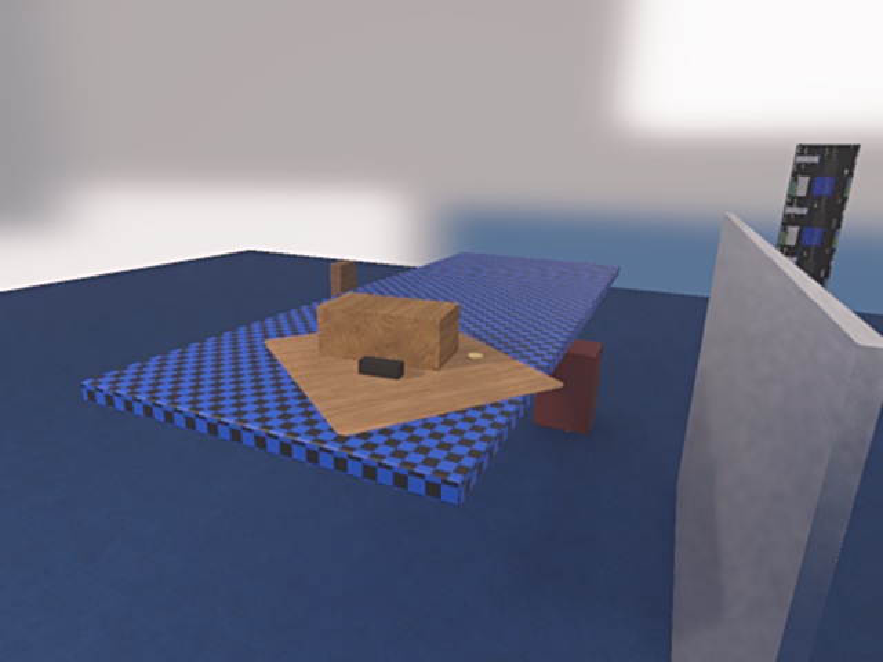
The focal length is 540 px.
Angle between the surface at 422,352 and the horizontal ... 90°
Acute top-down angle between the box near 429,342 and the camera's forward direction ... 73°
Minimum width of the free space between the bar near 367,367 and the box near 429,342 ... 1 inch
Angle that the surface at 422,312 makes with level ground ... 2°
